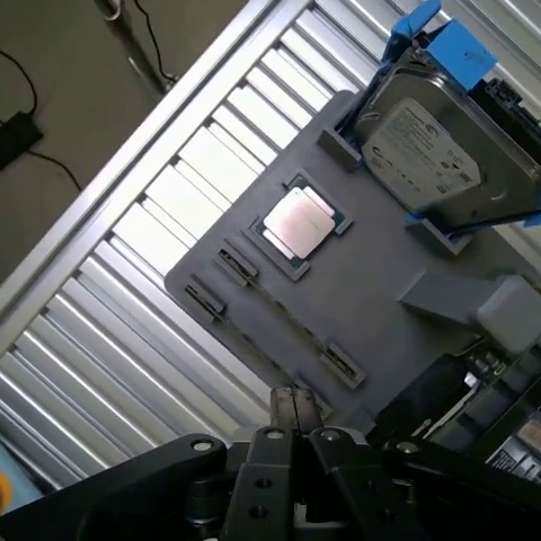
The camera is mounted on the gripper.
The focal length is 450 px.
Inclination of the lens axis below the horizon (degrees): 88
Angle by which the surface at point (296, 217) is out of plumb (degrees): 89
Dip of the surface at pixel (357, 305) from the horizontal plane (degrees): 0
